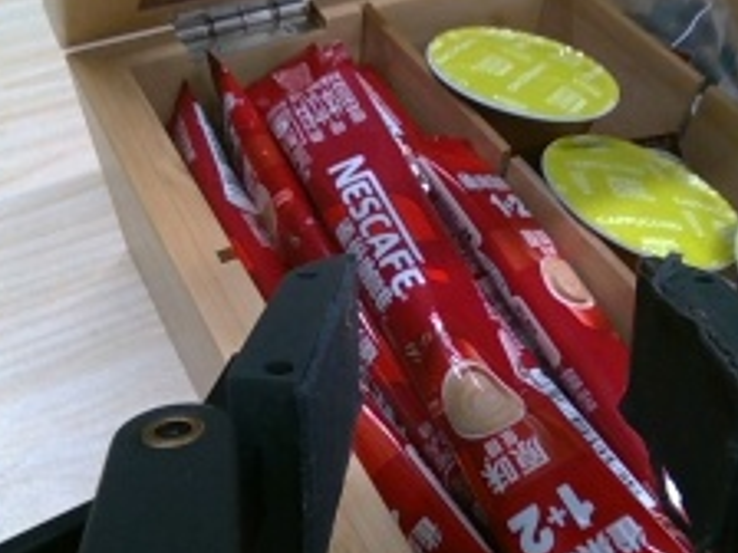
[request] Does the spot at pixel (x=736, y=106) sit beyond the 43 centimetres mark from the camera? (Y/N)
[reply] N
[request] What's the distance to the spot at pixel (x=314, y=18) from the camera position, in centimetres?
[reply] That's 20.1 centimetres.
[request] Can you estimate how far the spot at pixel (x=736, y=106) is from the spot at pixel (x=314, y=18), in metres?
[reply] I get 0.118 metres.
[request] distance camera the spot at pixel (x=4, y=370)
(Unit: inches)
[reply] Close to 8.3 inches.
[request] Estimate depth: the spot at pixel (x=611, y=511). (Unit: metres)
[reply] The camera is 0.107 metres from the spot at pixel (x=611, y=511).
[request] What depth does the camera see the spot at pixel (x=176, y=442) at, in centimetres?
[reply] That's 6.9 centimetres.
